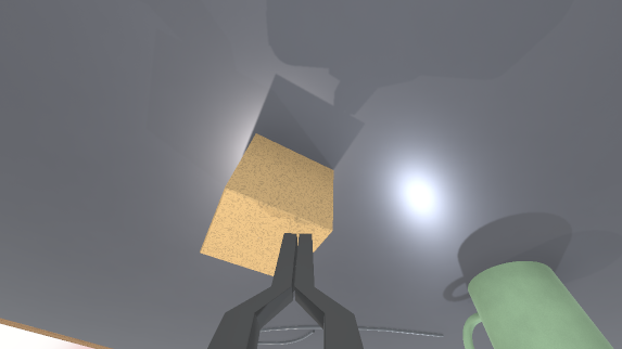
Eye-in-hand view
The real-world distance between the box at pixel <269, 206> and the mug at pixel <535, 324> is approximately 257mm.
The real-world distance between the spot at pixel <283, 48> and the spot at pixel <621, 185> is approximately 278mm.
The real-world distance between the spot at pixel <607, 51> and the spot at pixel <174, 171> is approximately 301mm.
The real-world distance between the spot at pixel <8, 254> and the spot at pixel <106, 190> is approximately 207mm.
